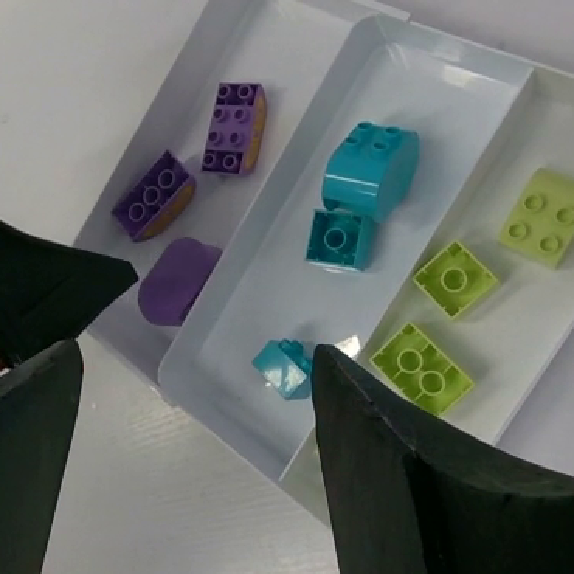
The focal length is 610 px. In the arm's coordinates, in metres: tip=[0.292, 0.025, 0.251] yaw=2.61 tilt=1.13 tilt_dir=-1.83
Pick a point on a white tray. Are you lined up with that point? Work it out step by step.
White tray: pixel (338, 59)
Spot straight below the gripper: (403, 377)
Gap right in the picture ≈ -0.024 m
Gap up in the picture ≈ 0.184 m
Picture right, in the arm's axes = (cos(yaw), sin(yaw)) = (cos(2.61), sin(2.61)) = (-0.862, 0.507)
Picture up, in the arm's axes = (-sin(yaw), cos(yaw)) = (-0.507, -0.862)
Move = gap right × picture right + gap up × picture up = -0.024 × (-0.862, 0.507) + 0.184 × (-0.507, -0.862) = (-0.073, -0.171) m
Goal = tip + move = (0.292, 0.025) + (-0.073, -0.171) = (0.219, -0.146) m
Distance to move = √((-0.073)² + (-0.171)²) = 0.186 m
Lined up (within 0.02 m)? 0.186 ≥ 0.02, so no
